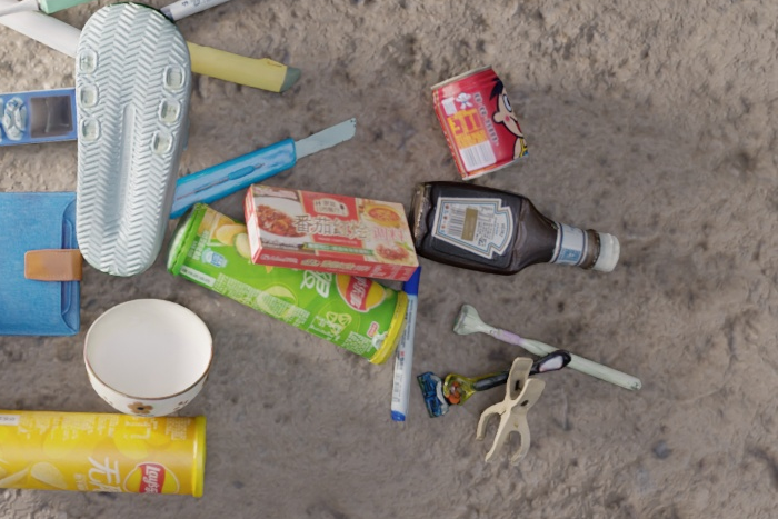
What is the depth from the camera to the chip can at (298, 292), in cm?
92.7
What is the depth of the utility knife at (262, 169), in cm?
95.7
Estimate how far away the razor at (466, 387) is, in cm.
95.1
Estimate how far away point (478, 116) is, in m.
0.913
